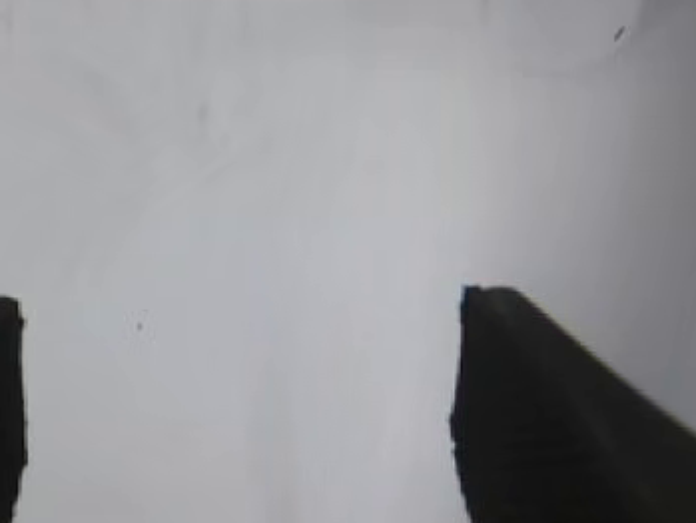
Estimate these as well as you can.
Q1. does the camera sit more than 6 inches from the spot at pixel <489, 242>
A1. yep

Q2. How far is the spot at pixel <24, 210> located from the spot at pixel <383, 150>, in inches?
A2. Straight line: 4.9 inches.

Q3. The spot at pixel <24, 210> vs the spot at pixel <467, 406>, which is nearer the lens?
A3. It's the spot at pixel <467, 406>.

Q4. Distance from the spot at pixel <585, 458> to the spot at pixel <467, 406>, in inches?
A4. roughly 1.3 inches

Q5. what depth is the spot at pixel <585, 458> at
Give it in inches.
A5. 3.4 inches, roughly.

